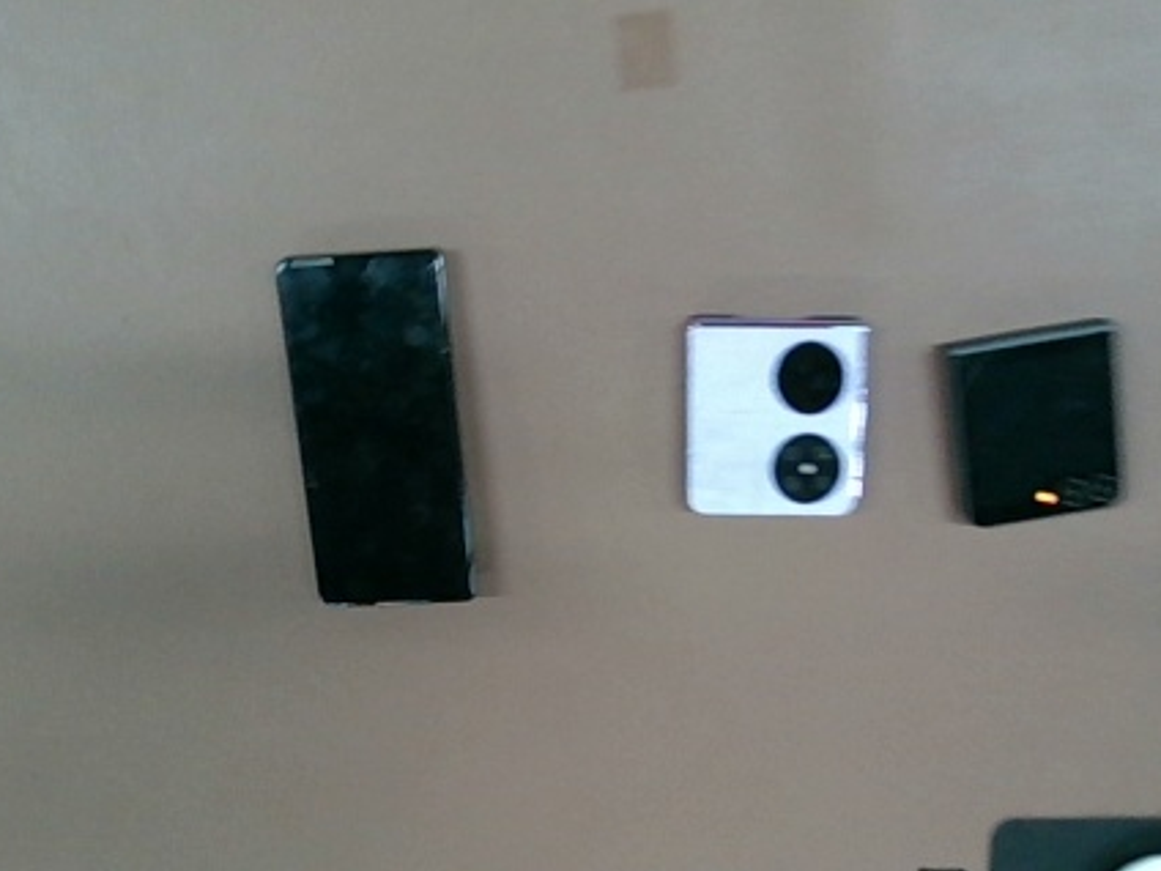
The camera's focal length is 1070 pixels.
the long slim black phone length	15cm.
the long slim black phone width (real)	7cm.
